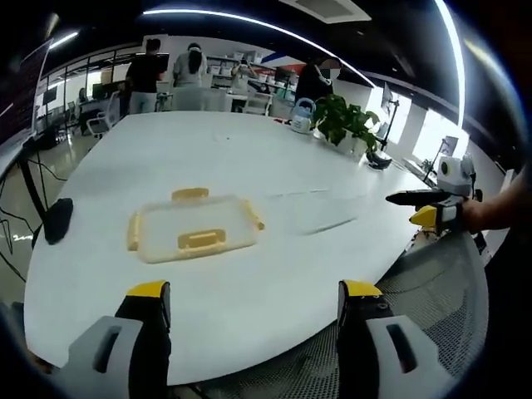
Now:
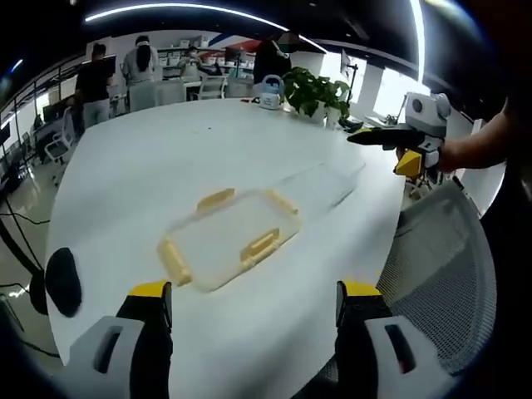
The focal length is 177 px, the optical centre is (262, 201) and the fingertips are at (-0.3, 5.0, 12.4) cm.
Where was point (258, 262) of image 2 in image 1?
[197, 256]
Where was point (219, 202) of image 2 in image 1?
[195, 199]
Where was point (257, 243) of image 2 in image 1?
[195, 236]
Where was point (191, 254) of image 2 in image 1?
[149, 231]
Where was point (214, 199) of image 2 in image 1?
[188, 194]
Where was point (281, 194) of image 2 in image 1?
[254, 206]
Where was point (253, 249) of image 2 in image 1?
[191, 240]
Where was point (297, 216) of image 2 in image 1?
[260, 230]
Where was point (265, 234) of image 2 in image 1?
[207, 231]
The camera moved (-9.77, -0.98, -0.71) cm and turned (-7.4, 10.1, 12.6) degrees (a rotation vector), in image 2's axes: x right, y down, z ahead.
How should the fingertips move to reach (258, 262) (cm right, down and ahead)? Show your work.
Same point in image 1: (197, 256)
Lens distortion: small
With the camera's turn undone = (197, 256) rotated by (7.4, -10.1, -12.6) degrees = (174, 252)
Shift in x = 174 - 258 = -84 px
Pixels from centre = 174 - 262 = -88 px
Depth = (focal length × move right - pixels from centre × move ahead) / shift = (177 × (-9.77) - (-88) × (-0.71)) / (-84) = (-1729.29 - 62.48) / (-84) = -1791.77 / (-84) = 21.3 cm
Right of the camera ≈ -0.6 cm
Down from the camera ≈ 7.7 cm
From the fingertips = (right, down, depth) - fingertips = (-0.6, 7.7, 21.3) - (-0.3, 5.0, 12.4) = (-0.3, 2.7, 8.9) cm
Would closing now pinch that exact spot? no
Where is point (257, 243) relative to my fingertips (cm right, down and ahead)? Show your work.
Same point in image 1: (195, 236)
Lens distortion: small
With the camera's turn undone = (195, 236) rotated by (7.4, -10.1, -12.6) degrees = (166, 233)
Shift in x = 166 - 257 = -91 px
Pixels from centre = 166 - 262 = -96 px
Depth = (focal length × move right - pixels from centre × move ahead) / shift = (177 × (-9.77) - (-96) × (-0.71)) / (-91) = (-1729.29 - 68.16) / (-91) = -1797.45 / (-91) = 19.8 cm
Right of the camera ≈ -0.6 cm
Down from the camera ≈ 4.9 cm
From the fingertips = (right, down, depth) - fingertips = (-0.6, 4.9, 19.8) - (-0.3, 5.0, 12.4) = (-0.3, -0.1, 7.4) cm
Would closing now pinch that exact spot? no
